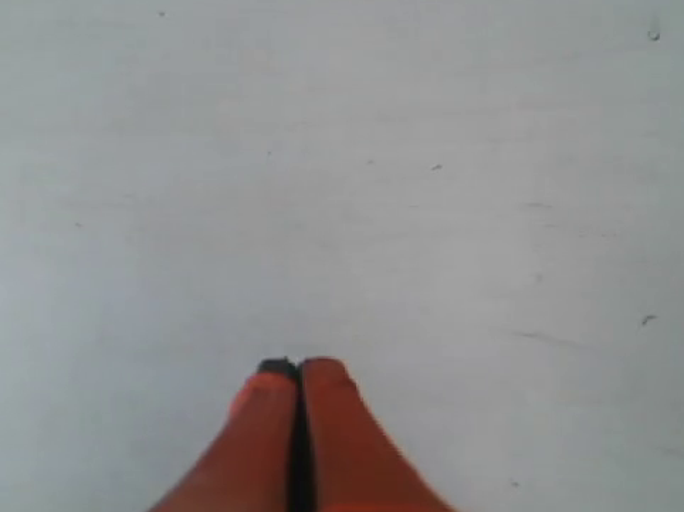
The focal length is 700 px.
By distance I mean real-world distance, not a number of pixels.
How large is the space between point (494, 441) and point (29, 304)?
160mm

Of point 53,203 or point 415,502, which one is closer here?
point 415,502

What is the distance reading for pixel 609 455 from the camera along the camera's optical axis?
227 mm

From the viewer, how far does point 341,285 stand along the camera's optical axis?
0.230 meters

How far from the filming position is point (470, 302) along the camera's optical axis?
0.228 m

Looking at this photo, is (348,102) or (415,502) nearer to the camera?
(415,502)

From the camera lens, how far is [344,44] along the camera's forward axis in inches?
9.04

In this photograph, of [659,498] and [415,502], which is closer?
[415,502]

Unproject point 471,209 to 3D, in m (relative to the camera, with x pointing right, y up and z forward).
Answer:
(0.042, 0.015, 0.228)

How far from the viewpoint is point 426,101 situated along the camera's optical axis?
0.229m

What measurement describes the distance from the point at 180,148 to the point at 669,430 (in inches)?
7.05

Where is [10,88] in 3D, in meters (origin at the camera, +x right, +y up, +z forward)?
(-0.114, 0.058, 0.234)

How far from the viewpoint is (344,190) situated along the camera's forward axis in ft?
0.754

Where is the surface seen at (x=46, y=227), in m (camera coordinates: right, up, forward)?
(-0.101, 0.010, 0.234)

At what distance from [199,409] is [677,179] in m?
0.169

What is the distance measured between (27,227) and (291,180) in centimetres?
9.2

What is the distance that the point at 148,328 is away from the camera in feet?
0.763

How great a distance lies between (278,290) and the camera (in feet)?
0.757

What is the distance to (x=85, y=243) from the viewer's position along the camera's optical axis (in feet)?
0.765

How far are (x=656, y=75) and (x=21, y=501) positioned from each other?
248mm
